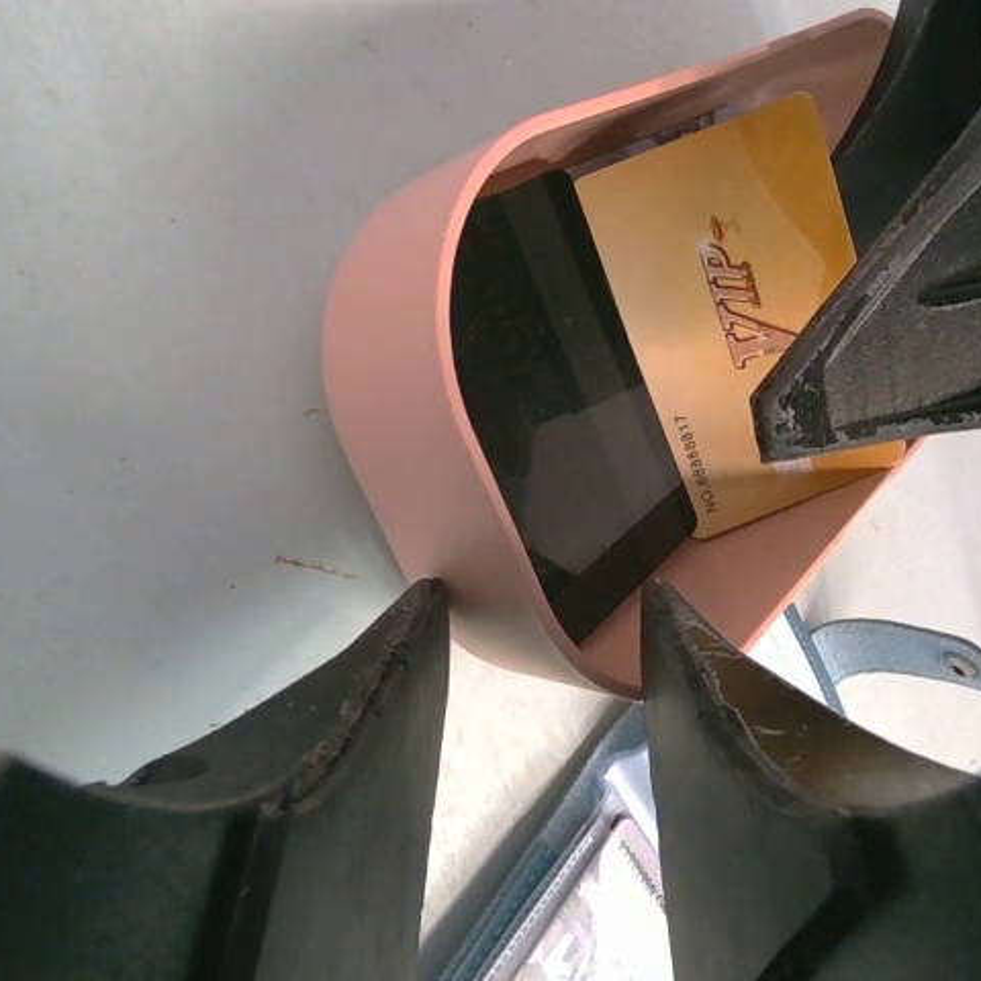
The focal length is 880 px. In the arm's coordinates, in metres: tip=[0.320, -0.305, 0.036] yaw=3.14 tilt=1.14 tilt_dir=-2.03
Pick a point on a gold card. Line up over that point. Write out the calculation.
Gold card: at (718, 223)
Where the gripper would land: (443, 594)
Error right in the picture ~ 0.052 m
Error up in the picture ~ 0.079 m
Picture right, in the arm's axes = (cos(yaw), sin(yaw)) = (cos(3.14), sin(3.14)) = (-1.000, 0.002)
Picture up, in the arm's axes = (-sin(yaw), cos(yaw)) = (-0.002, -1.000)
Move = error right * picture right + error up * picture up = 0.052 * (-1.000, 0.002) + 0.079 * (-0.002, -1.000) = (-0.052, -0.079) m
Target = tip + move = (0.320, -0.305) + (-0.052, -0.079) = (0.268, -0.384) m
Distance to move = sqrt((-0.052)**2 + (-0.079)**2) = 0.095 m
Already lined up (within 0.02 m)? 0.095 >= 0.02, so no
